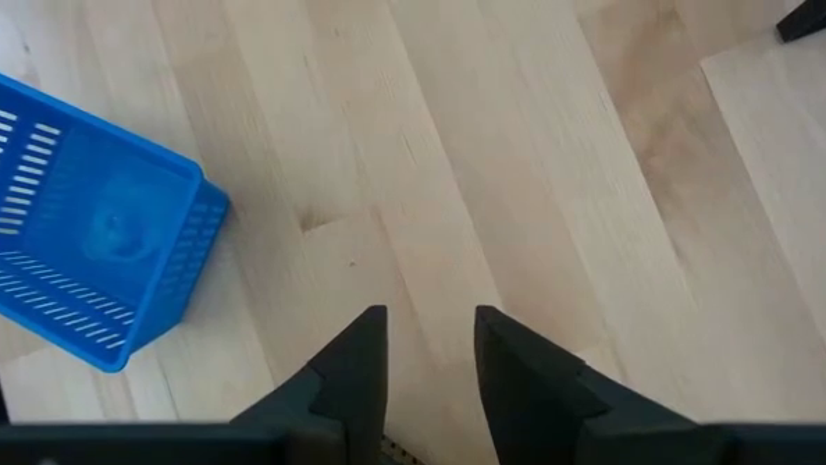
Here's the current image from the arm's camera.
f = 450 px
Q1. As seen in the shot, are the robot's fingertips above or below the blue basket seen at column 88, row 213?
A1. below

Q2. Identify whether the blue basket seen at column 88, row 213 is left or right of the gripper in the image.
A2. left

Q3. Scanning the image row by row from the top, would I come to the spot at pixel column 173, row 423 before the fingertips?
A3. no

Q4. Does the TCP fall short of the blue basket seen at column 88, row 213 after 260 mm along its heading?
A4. no

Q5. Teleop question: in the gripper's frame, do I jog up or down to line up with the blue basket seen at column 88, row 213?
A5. down

